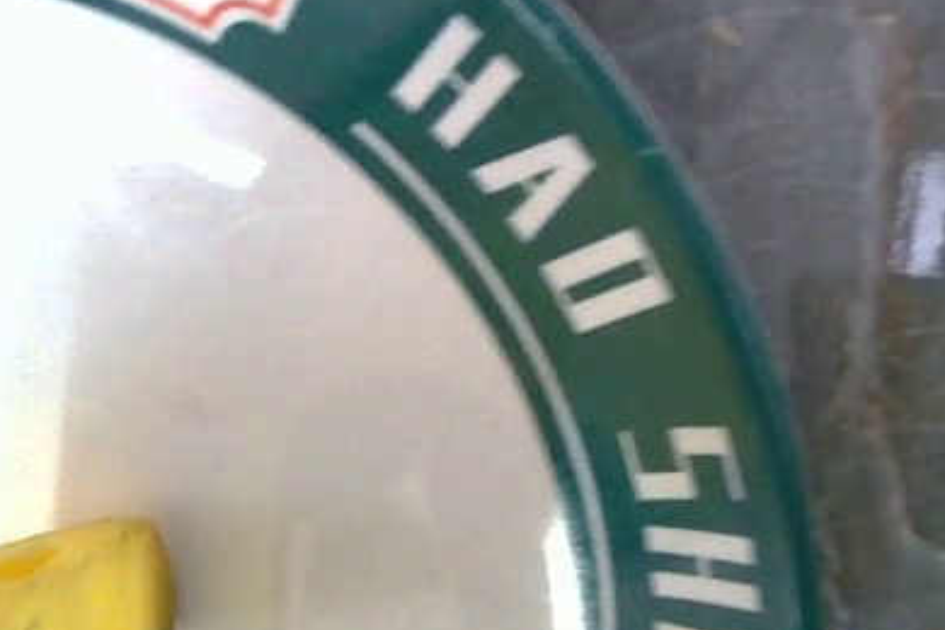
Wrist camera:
how far do I still have to push forward to be even with the plate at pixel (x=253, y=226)
[inches] 0.5 in
up/down in my cam frame to face the plate Up
I need to line up with the plate. How far sideways, in inches? 1.4 in to the left
